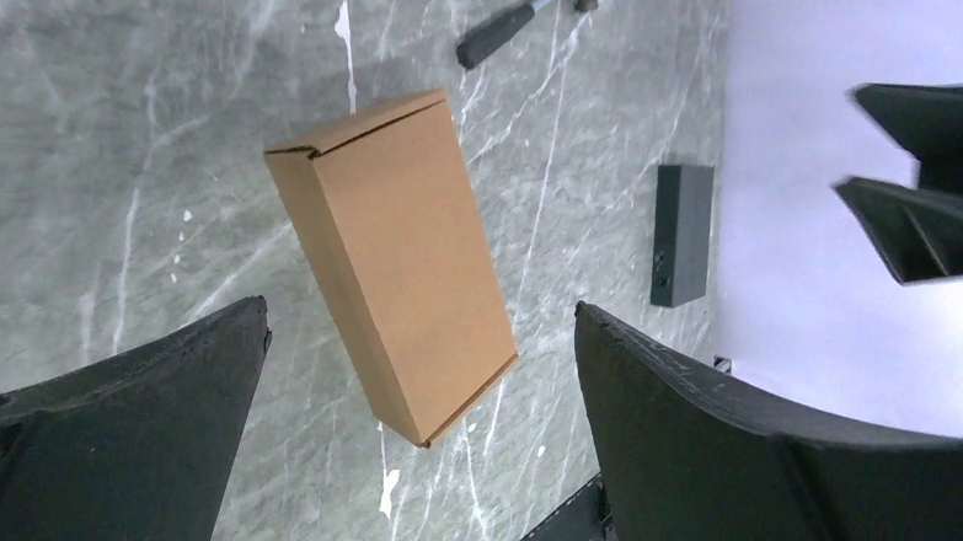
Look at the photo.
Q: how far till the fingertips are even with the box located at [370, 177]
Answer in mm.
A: Something like 110 millimeters.
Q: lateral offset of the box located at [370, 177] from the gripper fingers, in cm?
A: It's 2.9 centimeters left.
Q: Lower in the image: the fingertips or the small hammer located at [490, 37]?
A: The fingertips are lower in the image.
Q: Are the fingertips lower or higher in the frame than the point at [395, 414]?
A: In the frame, the fingertips appear higher than the point at [395, 414].
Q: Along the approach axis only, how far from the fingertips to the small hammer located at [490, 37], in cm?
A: Approx. 26.2 centimeters.
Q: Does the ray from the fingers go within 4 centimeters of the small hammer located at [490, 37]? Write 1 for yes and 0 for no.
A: 0
